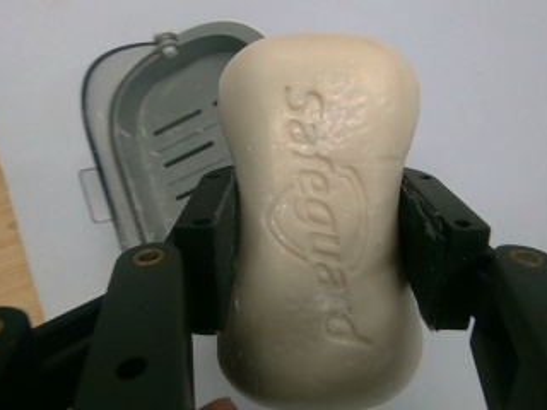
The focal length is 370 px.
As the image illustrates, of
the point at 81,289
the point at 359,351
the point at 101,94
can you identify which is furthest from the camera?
the point at 81,289

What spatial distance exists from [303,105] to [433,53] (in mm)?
169

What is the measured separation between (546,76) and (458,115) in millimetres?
60

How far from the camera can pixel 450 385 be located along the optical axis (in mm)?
177

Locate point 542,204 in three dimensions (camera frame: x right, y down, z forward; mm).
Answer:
(146, -1, 192)

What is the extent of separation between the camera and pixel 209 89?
6.53 inches

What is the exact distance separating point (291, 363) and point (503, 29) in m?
0.231

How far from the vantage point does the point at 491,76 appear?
8.05 inches

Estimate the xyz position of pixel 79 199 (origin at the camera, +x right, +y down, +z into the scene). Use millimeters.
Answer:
(-97, -3, 191)

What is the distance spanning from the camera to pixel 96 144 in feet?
0.533

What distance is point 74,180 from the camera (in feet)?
0.631

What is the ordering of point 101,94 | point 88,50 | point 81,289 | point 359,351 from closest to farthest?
point 359,351, point 101,94, point 81,289, point 88,50

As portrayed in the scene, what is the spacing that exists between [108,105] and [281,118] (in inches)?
4.51

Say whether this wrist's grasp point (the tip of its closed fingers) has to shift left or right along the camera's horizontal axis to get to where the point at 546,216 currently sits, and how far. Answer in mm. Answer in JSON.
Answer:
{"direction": "right", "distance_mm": 137}

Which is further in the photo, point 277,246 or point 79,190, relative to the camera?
point 79,190

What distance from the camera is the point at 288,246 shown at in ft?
0.252

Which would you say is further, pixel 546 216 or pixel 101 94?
pixel 546 216

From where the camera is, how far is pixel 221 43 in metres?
0.158

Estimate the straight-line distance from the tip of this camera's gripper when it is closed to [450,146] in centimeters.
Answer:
12.8

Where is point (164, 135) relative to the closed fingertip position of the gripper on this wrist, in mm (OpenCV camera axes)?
(-59, -27, 62)

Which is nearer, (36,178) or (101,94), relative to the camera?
(101,94)

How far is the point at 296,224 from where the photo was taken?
3.01 inches

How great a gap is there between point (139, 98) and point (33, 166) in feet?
0.237

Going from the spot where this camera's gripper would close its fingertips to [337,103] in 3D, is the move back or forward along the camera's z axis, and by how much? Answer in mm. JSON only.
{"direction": "back", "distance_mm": 32}

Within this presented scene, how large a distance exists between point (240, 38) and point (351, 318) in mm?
124

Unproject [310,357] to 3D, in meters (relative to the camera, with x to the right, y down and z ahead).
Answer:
(0.008, 0.031, 0.076)

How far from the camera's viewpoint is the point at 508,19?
0.211 meters
